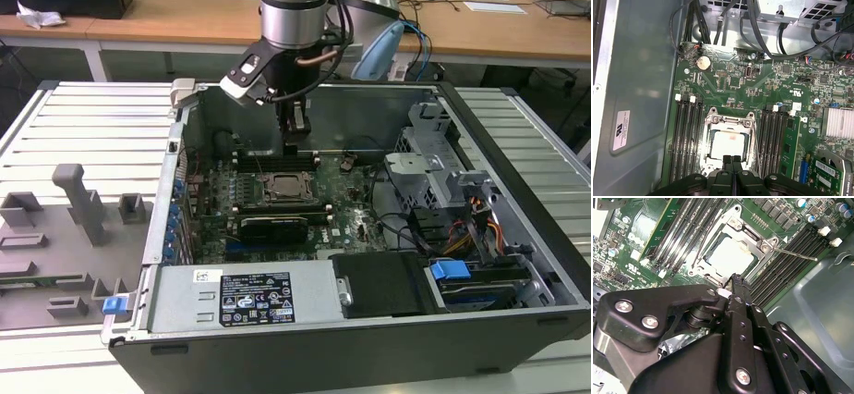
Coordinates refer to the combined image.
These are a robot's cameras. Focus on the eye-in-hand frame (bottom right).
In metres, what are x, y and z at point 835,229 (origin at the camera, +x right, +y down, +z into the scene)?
(0.127, -0.075, 0.204)

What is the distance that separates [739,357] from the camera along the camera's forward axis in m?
0.069

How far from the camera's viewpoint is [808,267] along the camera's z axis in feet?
0.745

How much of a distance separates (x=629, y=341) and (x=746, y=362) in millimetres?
44

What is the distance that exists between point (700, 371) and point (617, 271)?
0.224 m

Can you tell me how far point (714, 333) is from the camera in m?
0.087

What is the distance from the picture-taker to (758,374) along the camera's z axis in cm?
7.5

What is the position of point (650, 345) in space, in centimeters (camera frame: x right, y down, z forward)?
(-2.7, 1.8, 6.7)

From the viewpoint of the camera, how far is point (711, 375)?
0.065 m

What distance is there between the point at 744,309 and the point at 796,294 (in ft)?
0.444

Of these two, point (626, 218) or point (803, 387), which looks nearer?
point (803, 387)

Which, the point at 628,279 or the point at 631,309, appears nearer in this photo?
the point at 631,309

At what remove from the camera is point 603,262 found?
23.1 centimetres

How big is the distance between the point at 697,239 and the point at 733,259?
0.156 feet

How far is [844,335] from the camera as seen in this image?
152 millimetres

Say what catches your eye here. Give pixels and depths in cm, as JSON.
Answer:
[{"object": "thin lever", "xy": [793, 253], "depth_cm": 21.7}]

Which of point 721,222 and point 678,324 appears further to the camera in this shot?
point 721,222

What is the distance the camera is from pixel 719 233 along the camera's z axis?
0.205 m
